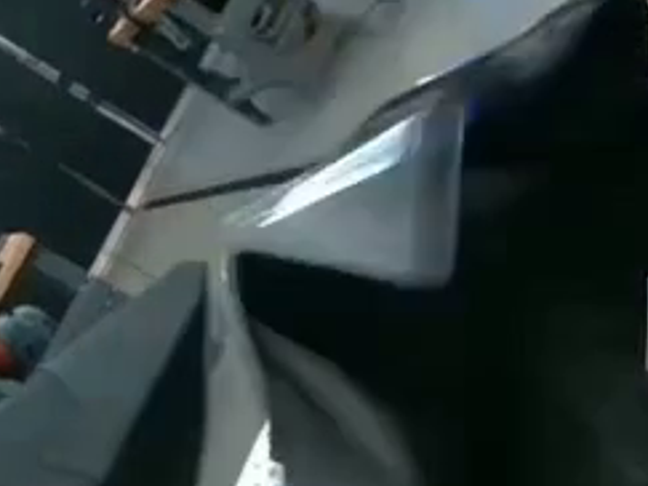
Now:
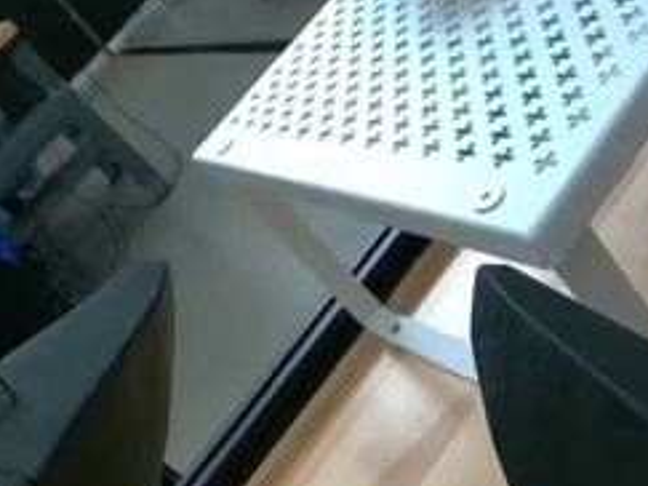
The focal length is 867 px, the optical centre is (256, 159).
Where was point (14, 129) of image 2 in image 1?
[59, 326]
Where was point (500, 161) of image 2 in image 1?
out of view
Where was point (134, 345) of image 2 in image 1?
on the gripper
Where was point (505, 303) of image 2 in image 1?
on the gripper
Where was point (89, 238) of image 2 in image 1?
hidden
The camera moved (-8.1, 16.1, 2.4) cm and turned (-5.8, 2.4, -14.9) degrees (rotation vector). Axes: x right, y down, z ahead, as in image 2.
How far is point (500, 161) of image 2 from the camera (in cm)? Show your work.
In image 1: out of view, so can't triangulate
Estimated depth ≈ 24.2 cm
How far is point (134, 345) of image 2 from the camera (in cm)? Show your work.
In image 1: it moves with the camera, so can't triangulate
Estimated depth ≈ 8.2 cm
